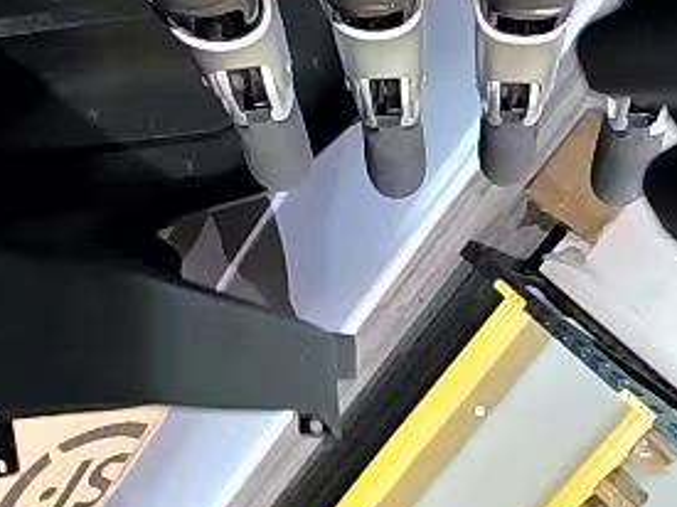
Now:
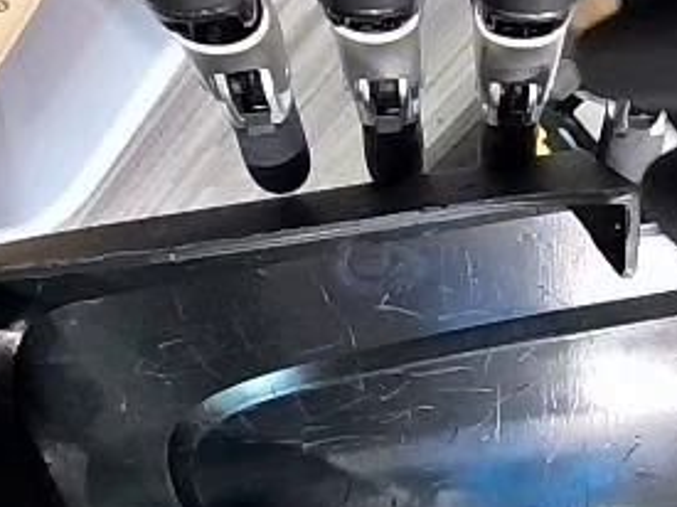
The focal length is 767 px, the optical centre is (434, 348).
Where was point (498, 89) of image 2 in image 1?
on the gripper
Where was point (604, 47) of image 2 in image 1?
on the gripper
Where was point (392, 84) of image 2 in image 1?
on the gripper
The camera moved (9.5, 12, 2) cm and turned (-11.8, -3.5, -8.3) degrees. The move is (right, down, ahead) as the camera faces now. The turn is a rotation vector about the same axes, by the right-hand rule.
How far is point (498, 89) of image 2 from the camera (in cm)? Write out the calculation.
In image 1: it moves with the camera, so can't triangulate
Estimated depth ≈ 15.6 cm
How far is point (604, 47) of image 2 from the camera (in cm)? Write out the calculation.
In image 1: it moves with the camera, so can't triangulate
Estimated depth ≈ 6.6 cm
